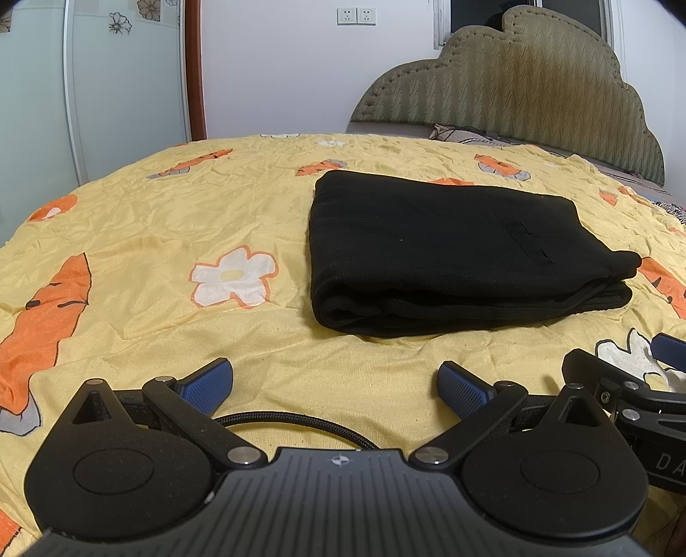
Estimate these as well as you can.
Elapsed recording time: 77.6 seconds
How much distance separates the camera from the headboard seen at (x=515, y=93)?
About 1114 millimetres

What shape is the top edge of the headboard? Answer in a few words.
Curved and scalloped

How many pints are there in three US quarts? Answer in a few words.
Six pints

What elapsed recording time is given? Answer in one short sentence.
The elapsed recording time is 77.6 seconds.

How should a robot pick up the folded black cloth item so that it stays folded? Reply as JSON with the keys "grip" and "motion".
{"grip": "pinch all the folded layers together at one edge", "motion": "lift slowly and keep it level"}

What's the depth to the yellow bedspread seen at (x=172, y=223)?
About 281 millimetres

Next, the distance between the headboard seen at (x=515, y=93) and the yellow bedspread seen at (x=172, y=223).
About 1532 millimetres

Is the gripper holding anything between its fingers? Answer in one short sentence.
No, there is nothing held between the gripper's fingers.

